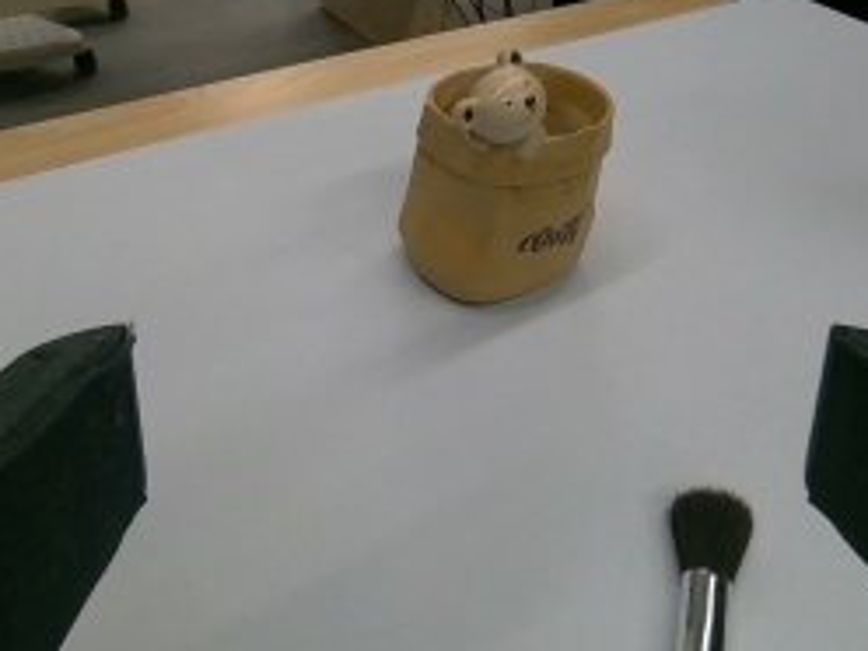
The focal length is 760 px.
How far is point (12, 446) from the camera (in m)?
0.067
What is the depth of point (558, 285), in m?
0.340
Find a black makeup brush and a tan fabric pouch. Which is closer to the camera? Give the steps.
Black makeup brush: pixel (701, 596), depth ≈ 22.0 cm
Tan fabric pouch: pixel (502, 190), depth ≈ 28.8 cm
Compare the depths: 22.0 < 28.8
Closer: black makeup brush
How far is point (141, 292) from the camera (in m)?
0.327
